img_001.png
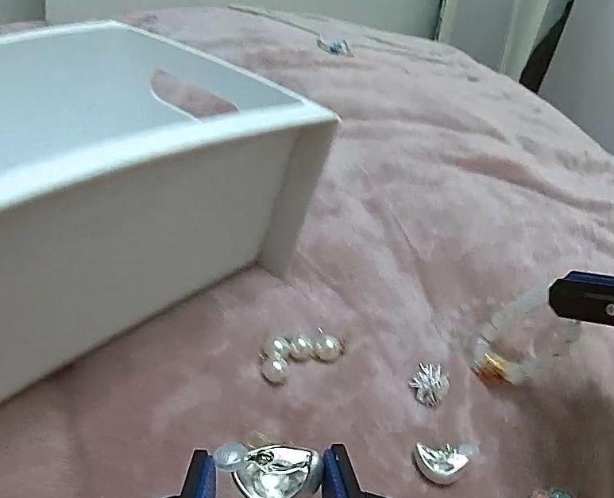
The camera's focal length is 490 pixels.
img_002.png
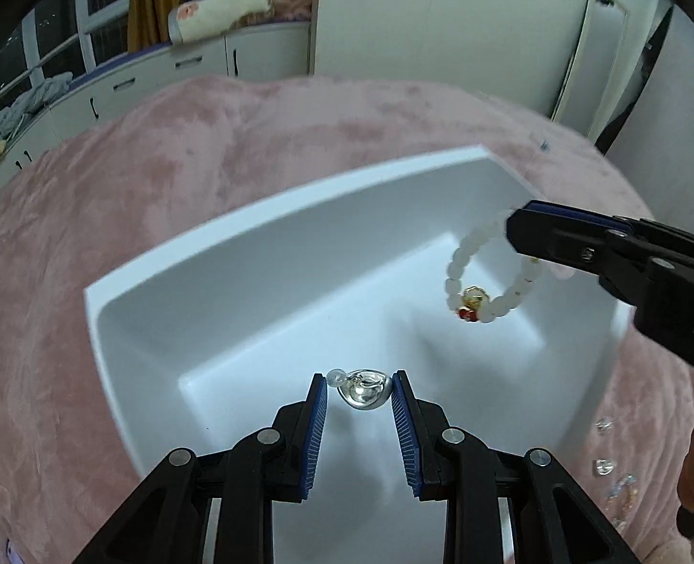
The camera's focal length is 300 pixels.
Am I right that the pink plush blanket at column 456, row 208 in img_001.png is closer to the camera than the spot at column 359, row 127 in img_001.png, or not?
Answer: Yep
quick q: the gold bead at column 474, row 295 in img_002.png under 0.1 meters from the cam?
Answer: Nope
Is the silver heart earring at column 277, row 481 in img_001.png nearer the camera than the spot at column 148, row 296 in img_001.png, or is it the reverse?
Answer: The silver heart earring at column 277, row 481 in img_001.png and the spot at column 148, row 296 in img_001.png differ in depth, and the closer of them is the silver heart earring at column 277, row 481 in img_001.png.
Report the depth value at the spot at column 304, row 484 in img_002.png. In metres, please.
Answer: The camera sees the spot at column 304, row 484 in img_002.png at a depth of 0.061 meters.
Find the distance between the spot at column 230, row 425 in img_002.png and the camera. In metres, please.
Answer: The spot at column 230, row 425 in img_002.png lies at roughly 0.160 meters from the camera.
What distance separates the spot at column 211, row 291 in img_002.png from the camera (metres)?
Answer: The spot at column 211, row 291 in img_002.png appears at a camera distance of 0.132 meters.
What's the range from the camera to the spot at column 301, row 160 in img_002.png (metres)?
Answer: The spot at column 301, row 160 in img_002.png has a depth from the camera of 0.294 meters.
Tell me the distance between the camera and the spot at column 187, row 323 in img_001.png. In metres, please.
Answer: Looking through the camera, the spot at column 187, row 323 in img_001.png is about 0.224 meters away.
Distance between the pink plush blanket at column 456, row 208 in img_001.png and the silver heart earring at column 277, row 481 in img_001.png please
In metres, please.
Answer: distance from the pink plush blanket at column 456, row 208 in img_001.png to the silver heart earring at column 277, row 481 in img_001.png is roughly 0.295 meters
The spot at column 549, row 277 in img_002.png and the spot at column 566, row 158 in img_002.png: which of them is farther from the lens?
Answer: Of the two, the spot at column 549, row 277 in img_002.png and the spot at column 566, row 158 in img_002.png, the farther is the spot at column 566, row 158 in img_002.png.
